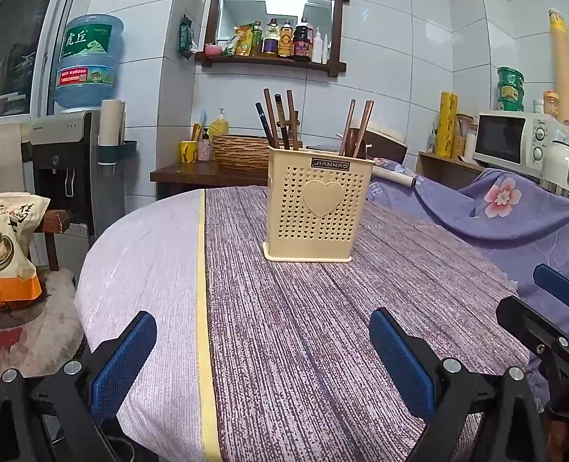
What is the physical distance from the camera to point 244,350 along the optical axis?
0.684 feet

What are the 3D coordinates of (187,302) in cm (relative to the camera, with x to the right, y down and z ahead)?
(-10.0, 7.5, 25.7)

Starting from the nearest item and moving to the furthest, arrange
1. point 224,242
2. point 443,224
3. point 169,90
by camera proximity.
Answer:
point 224,242 → point 443,224 → point 169,90

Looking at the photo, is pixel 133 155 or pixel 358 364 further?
pixel 133 155

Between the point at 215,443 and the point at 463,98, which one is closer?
the point at 215,443

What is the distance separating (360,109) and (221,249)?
1.21 m

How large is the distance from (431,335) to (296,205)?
230 mm

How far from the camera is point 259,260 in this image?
36.4 cm

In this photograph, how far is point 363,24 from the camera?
1.07 metres

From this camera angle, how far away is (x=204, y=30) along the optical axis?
1.07m

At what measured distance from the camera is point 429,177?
4.403 ft

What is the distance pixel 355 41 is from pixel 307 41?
0.988 feet

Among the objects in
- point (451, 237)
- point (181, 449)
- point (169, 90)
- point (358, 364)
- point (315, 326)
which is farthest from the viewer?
point (169, 90)

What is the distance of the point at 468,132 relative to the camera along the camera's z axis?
1.01 m

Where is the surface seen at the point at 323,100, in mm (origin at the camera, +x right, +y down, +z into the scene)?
(210, -671, 1247)

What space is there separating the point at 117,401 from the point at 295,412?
0.437 ft

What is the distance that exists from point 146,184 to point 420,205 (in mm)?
1073

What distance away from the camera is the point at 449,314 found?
10.96 inches

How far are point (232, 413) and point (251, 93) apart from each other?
1.37 m

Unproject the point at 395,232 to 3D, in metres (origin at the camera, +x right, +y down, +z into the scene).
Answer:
(0.243, 0.003, 0.545)

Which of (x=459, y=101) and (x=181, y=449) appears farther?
(x=459, y=101)

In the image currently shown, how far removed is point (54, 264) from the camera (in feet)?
1.33

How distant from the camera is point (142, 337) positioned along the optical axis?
0.298 feet
